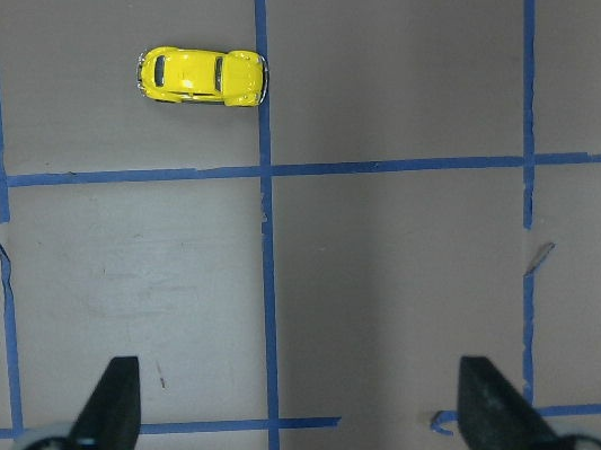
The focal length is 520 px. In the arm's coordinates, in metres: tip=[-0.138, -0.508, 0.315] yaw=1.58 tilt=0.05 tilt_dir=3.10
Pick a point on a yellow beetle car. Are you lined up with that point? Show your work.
Yellow beetle car: pixel (173, 75)
Where the gripper would land: (267, 222)
Offset right in the image: about -0.079 m
Offset up in the image: about 0.131 m
Image right, in the arm's axes = (cos(yaw), sin(yaw)) = (cos(1.58), sin(1.58)) = (-0.009, 1.000)
Image up, in the arm's axes = (-sin(yaw), cos(yaw)) = (-1.000, -0.009)
Move = offset right * image right + offset up * image up = -0.079 * (-0.009, 1.000) + 0.131 * (-1.000, -0.009) = (-0.130, -0.080) m
Goal = tip + move = (-0.138, -0.508) + (-0.130, -0.080) = (-0.268, -0.588) m
Distance to move = sqrt((-0.130)^2 + (-0.080)^2) = 0.153 m
Lined up (within 0.02 m)? 0.153 >= 0.02, so no
